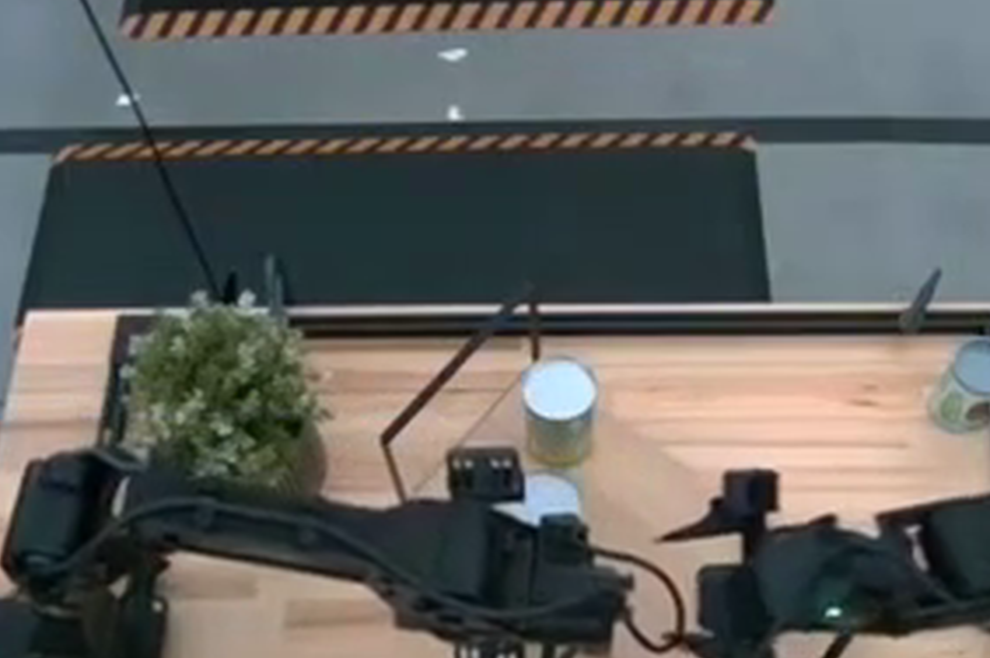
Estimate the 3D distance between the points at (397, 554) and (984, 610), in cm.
37.6
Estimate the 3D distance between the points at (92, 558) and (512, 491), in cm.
30.5
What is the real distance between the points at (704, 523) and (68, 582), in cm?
44.3
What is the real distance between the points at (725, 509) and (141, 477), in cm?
40.2
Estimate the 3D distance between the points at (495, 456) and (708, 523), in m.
0.168
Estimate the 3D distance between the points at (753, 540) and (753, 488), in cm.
4.3
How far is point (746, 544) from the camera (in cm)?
83.3
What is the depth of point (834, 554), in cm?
69.6
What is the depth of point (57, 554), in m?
0.675
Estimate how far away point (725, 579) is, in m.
0.764
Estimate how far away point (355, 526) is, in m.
0.686
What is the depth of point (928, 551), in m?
0.736
